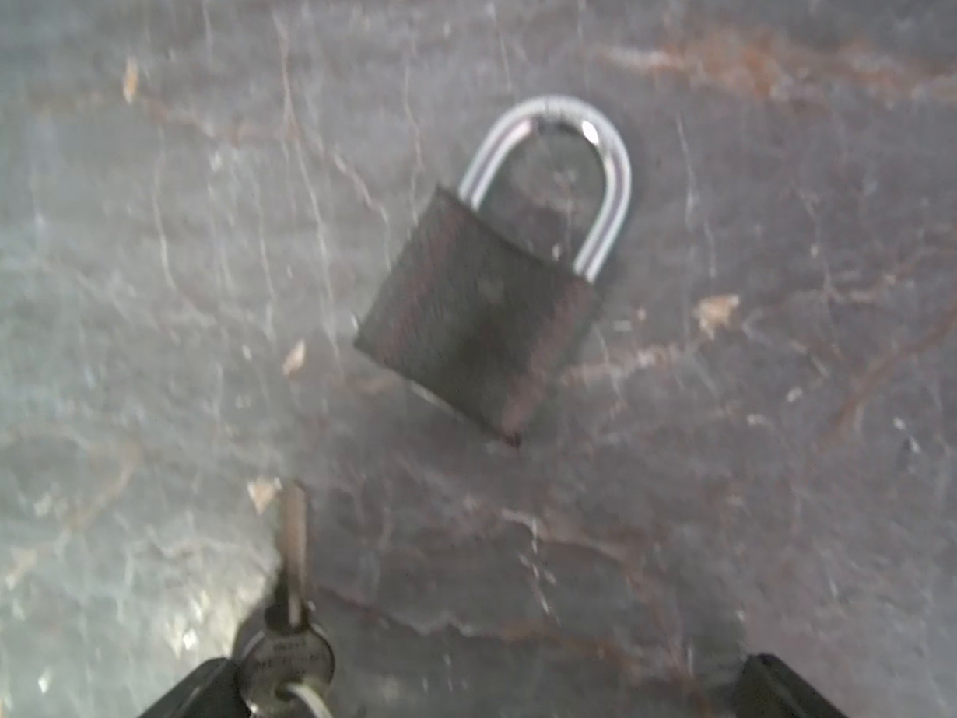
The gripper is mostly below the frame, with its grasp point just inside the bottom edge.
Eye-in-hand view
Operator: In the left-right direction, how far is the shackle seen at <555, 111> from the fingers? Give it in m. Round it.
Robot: 0.01m to the right
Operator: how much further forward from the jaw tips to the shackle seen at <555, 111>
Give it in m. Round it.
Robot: 0.03m
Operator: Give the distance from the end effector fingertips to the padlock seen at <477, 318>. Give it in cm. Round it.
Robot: 6cm
